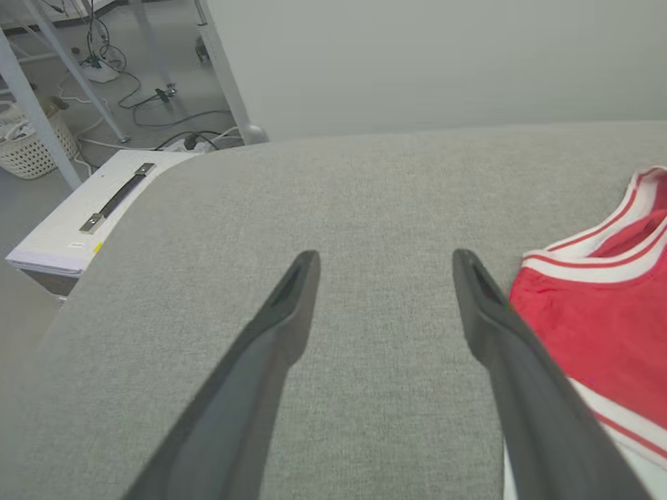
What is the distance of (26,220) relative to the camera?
997 mm

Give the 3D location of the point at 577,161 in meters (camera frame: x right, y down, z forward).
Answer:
(0.235, -0.086, 0.298)

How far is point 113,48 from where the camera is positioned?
181.9 cm

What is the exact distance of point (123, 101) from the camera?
1433 millimetres

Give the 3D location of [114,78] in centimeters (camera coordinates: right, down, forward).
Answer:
(-98.8, -78.3, 159.8)

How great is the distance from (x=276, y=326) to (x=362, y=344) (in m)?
0.15

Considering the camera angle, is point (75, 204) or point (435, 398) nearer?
point (435, 398)

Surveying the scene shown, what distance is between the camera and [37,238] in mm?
659

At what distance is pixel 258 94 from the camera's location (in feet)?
2.01

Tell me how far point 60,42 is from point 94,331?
1131 mm

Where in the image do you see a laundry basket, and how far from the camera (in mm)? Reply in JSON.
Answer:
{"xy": [24, 139], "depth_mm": 1034}

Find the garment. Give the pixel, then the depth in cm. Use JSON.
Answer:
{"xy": [656, 327], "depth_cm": 18.5}

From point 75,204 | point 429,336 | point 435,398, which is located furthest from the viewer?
point 75,204

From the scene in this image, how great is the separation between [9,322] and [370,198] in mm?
893

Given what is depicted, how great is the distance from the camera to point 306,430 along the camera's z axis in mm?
197

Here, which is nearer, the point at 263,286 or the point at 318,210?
the point at 263,286

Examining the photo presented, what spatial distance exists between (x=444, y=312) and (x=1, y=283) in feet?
3.51

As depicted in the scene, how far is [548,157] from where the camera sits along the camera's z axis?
30.7 cm

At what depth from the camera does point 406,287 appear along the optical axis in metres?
0.24
